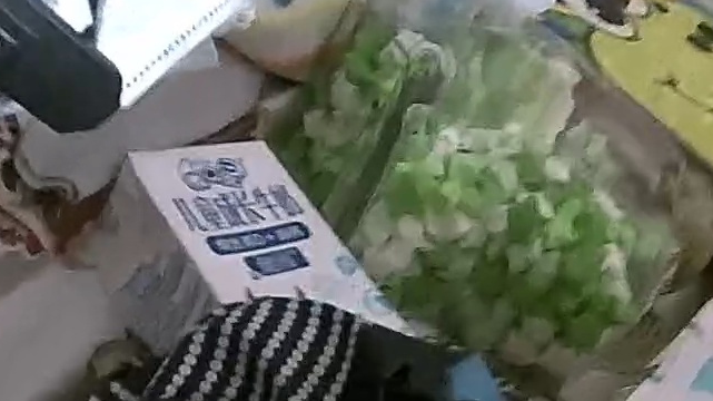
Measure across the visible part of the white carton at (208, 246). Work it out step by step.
Physical size: about 6.7 cm
Endpoints: (96, 257), (334, 234)
Size in the image = sqrt((334 - 96)^2 + (257 - 234)^2) = 239 px
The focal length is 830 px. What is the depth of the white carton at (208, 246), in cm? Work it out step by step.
Distance from the camera = focal length * physical size / size in the image = 830 * 6.7 / 239 = 23.3 cm
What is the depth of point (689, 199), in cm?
29.4
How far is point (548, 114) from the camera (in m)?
0.291
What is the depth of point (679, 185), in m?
0.300
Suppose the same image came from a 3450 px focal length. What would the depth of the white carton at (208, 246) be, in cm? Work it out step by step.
Distance from the camera = focal length * physical size / size in the image = 3450 * 6.7 / 239 = 96.7 cm
